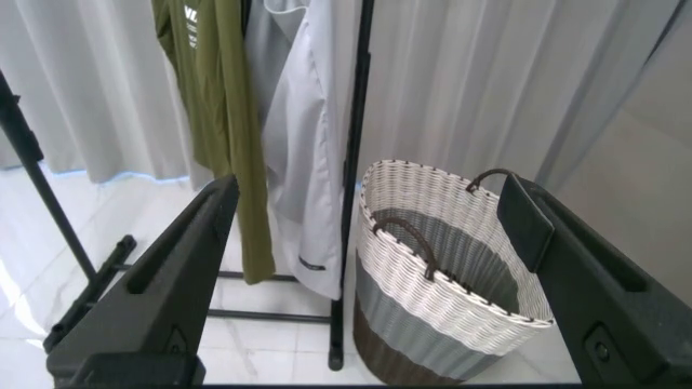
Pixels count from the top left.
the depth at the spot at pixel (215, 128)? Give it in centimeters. 59 cm
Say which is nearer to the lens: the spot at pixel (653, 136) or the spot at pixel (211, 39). the spot at pixel (211, 39)
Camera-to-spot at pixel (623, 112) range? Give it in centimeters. 115 cm
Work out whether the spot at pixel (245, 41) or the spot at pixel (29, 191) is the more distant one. the spot at pixel (29, 191)
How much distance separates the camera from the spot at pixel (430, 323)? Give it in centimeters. 67 cm
